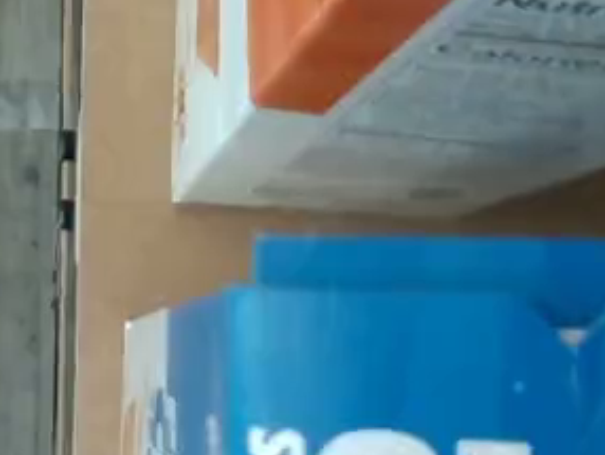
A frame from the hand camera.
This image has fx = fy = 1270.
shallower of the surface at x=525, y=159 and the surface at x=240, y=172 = The surface at x=525, y=159.
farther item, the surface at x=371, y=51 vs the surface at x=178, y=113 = The surface at x=178, y=113.
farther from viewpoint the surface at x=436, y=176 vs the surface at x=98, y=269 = The surface at x=98, y=269.
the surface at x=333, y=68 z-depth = 0.164 meters.
